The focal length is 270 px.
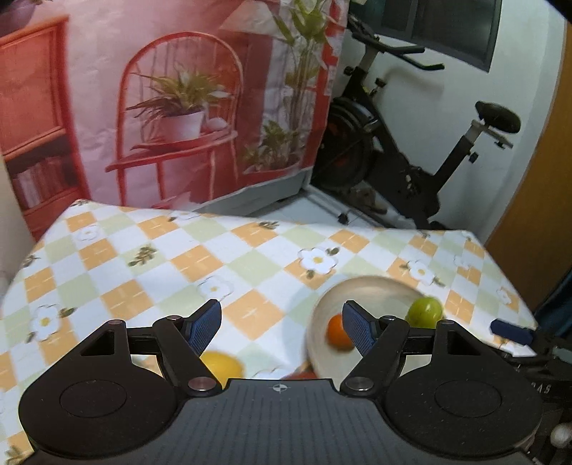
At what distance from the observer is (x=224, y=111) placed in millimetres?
779

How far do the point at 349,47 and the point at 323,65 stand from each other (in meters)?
0.267

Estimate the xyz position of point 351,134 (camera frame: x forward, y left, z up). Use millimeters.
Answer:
(1175, -338, 512)

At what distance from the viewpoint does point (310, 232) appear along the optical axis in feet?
1.453

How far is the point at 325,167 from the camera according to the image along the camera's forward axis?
1377 millimetres

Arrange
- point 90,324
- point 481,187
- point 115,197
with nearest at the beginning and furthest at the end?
point 90,324 → point 115,197 → point 481,187

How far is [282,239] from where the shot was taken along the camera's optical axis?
0.419 meters

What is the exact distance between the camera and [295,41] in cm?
77.2

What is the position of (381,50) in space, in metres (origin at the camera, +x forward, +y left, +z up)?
(0.778, -0.389, 0.734)

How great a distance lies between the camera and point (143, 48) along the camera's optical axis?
467 mm

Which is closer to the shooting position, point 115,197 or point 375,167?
point 115,197

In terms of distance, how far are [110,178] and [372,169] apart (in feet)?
3.679

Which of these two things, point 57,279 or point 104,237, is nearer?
point 57,279

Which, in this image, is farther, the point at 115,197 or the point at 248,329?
the point at 115,197

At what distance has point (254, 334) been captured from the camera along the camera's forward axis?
285 mm

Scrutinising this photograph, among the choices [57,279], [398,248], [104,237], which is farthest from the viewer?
[398,248]

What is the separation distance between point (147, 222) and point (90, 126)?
36.6 cm

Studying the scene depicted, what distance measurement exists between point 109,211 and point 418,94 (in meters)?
1.421

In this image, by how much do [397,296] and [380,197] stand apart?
1.110 metres

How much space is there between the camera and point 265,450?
0.130ft

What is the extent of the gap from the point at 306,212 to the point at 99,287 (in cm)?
114.4

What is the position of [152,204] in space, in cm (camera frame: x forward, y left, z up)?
(77.5, 40.8, 11.9)

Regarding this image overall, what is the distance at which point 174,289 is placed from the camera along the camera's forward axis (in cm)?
31.3
